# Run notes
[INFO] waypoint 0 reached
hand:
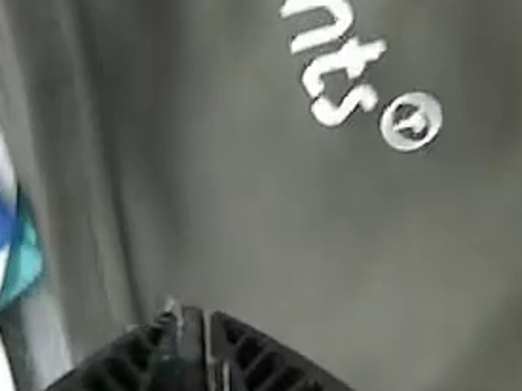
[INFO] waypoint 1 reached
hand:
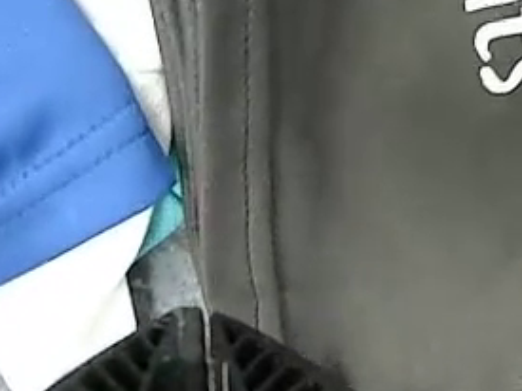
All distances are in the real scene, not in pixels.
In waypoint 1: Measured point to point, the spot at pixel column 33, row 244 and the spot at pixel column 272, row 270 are 0.05 meters apart.
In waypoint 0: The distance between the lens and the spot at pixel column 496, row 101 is 0.18 meters.
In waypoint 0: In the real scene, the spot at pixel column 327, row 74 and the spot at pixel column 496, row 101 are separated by 0.04 meters, point to point.
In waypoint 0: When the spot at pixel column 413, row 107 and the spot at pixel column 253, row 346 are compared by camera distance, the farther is the spot at pixel column 413, row 107.
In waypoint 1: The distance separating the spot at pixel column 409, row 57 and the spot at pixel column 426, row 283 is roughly 0.05 meters.
